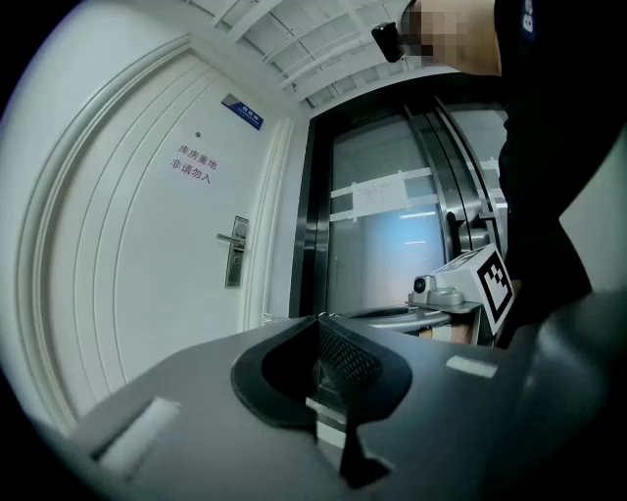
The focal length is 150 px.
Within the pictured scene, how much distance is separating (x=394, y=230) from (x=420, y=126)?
0.869 m

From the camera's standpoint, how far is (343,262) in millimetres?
876

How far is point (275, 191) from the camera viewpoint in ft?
2.686

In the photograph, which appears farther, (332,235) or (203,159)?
(332,235)

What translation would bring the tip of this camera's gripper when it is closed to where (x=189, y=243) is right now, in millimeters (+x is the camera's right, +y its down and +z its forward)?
(-502, -69, 365)

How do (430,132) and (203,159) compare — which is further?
(430,132)

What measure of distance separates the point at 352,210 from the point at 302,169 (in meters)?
0.541

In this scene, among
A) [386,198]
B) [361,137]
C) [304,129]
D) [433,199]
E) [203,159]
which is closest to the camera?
[203,159]

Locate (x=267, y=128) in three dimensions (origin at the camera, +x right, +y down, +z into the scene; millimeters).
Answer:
(-333, -824, 835)

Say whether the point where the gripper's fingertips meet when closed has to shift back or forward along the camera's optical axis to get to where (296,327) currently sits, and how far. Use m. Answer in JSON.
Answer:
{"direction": "back", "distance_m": 0.019}

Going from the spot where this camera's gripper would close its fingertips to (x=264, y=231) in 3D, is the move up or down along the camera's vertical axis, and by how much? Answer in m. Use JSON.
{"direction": "up", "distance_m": 0.135}

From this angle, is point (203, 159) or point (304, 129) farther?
point (304, 129)

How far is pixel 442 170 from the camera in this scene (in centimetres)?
65.3

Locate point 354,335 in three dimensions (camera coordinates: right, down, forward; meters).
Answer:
(0.023, 0.053, 0.079)

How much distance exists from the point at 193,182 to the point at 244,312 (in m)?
0.616

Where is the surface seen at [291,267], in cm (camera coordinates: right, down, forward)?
(-15.3, 12.7, 90.6)

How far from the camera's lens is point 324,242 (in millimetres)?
973

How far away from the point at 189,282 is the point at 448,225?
118.0cm

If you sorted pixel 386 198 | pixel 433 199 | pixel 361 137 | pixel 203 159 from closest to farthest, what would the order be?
pixel 203 159, pixel 433 199, pixel 386 198, pixel 361 137

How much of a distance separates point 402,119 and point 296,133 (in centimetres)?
89.3

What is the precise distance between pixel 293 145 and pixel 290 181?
14.65 inches

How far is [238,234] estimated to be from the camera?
65.4 cm

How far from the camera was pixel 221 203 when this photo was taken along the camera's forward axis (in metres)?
0.596

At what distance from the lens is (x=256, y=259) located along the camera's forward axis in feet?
2.263

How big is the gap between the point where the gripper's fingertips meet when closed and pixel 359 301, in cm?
74.6

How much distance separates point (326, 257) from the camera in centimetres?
93.5

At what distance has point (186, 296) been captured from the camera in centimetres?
44.2
